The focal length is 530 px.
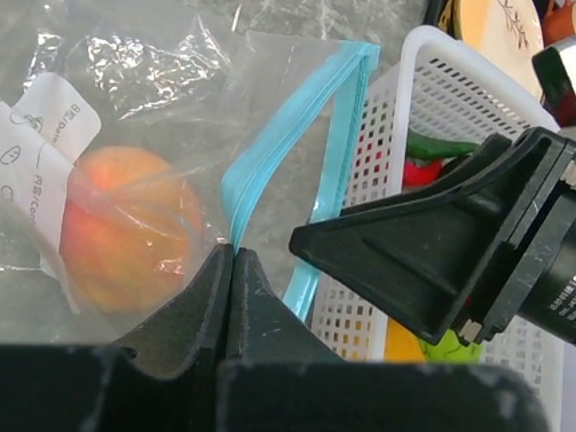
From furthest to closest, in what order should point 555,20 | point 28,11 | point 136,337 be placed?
point 555,20 > point 28,11 > point 136,337

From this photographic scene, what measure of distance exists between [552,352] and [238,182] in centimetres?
45.1

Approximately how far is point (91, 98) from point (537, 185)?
0.865ft

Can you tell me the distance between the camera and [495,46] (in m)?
0.657

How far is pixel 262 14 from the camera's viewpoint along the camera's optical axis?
42.8cm

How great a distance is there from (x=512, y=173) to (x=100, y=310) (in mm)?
244

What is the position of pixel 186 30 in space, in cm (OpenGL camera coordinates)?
(-7.5, 13.8, -38.0)

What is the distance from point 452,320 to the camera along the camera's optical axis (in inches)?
8.85

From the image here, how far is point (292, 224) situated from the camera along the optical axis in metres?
0.436

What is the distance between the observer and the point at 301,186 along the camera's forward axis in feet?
1.459

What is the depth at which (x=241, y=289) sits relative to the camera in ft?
0.354

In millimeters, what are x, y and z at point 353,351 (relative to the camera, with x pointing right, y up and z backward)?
(45, -93, -366)

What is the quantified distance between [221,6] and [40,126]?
0.176 meters

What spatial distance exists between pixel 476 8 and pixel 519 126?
0.641 feet

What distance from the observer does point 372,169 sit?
14.87 inches

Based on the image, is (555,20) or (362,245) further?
(555,20)

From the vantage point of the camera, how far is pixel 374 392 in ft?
0.108

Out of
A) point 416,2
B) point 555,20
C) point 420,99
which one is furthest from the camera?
point 555,20

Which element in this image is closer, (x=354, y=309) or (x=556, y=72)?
(x=556, y=72)

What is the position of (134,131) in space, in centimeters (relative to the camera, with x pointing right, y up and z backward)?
(-10.4, 5.7, -34.8)

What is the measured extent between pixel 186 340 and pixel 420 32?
0.363 meters

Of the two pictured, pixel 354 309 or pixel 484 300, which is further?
pixel 354 309

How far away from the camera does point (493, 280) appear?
230 millimetres
